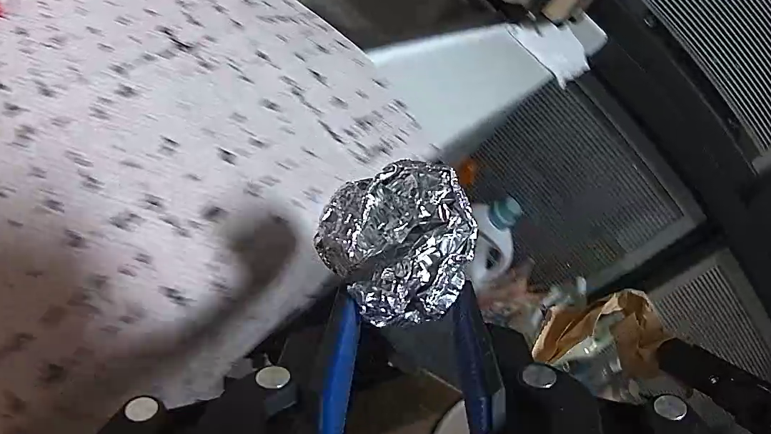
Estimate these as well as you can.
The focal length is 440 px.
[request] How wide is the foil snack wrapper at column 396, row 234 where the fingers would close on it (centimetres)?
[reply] roughly 3.8 centimetres
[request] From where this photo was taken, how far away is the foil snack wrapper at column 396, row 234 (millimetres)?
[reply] 112 millimetres.
